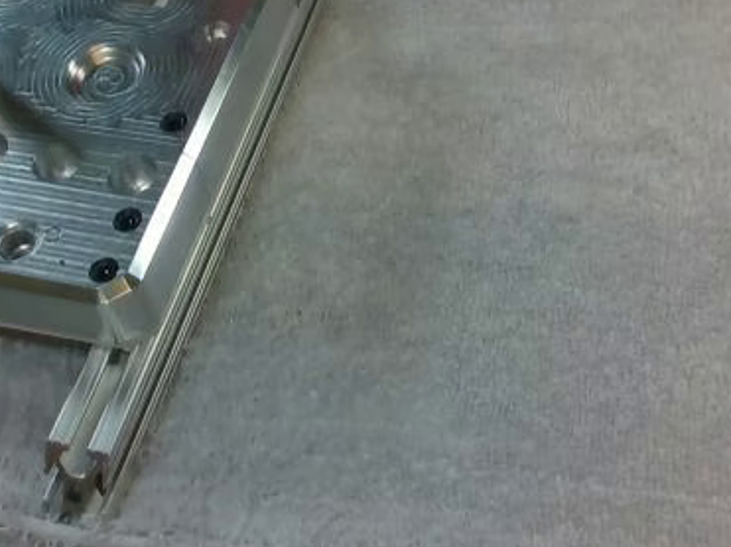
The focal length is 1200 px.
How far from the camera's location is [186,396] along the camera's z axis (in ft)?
1.44

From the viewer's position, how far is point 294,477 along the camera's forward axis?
41.7 centimetres

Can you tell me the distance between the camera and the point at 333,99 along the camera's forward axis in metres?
0.51

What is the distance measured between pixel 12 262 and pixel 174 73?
0.10 m

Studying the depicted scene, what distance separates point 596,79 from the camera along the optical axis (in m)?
0.50

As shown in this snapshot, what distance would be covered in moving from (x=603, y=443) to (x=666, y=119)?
0.482 ft

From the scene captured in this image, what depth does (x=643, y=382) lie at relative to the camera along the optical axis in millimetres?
423

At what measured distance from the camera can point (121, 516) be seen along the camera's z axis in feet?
1.35

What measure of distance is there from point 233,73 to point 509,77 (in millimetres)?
123

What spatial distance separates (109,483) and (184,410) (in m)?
0.04

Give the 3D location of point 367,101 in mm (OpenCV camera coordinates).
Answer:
(1, -74, 511)

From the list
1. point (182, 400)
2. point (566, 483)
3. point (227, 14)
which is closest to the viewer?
point (566, 483)

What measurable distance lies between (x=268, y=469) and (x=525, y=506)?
8.9 cm

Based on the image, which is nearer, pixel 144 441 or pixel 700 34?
pixel 144 441

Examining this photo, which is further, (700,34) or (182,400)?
(700,34)

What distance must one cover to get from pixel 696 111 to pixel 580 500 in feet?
0.58

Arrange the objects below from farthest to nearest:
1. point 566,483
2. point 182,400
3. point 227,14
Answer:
point 227,14, point 182,400, point 566,483

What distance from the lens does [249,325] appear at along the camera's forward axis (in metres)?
0.45

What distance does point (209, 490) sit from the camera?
41.7 cm

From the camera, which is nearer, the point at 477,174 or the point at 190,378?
the point at 190,378

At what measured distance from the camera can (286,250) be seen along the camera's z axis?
18.56 inches

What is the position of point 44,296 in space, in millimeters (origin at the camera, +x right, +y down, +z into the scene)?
(-111, 8, 413)

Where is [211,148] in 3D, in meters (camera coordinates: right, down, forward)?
(-0.057, -0.047, 0.446)
